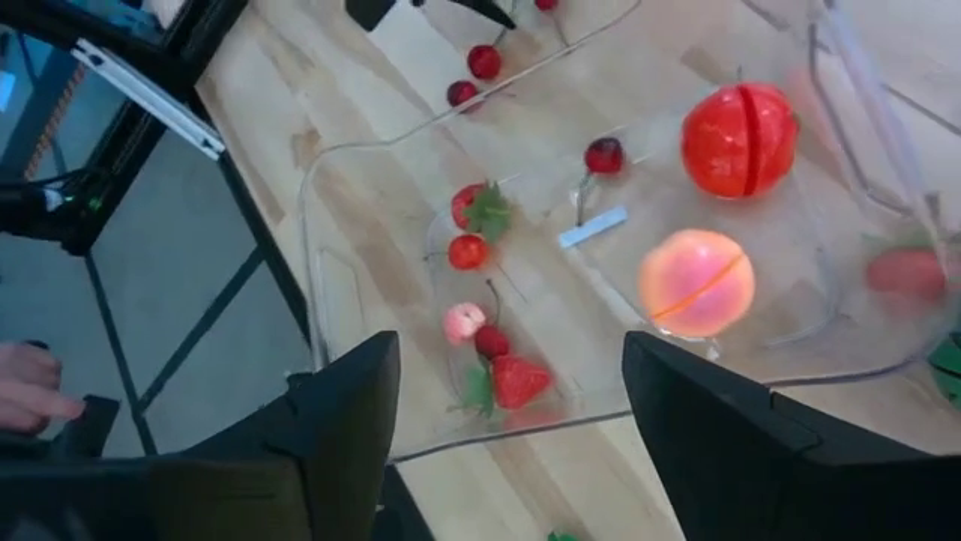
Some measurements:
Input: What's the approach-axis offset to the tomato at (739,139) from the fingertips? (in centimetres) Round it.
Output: 13 centimetres
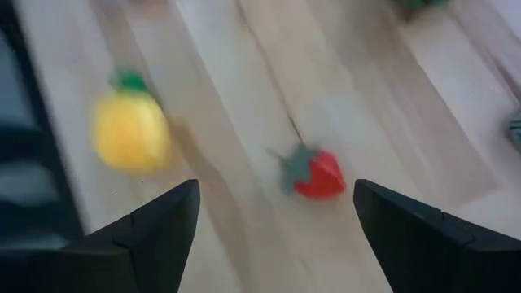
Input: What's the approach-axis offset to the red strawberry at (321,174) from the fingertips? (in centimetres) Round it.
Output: 4 centimetres
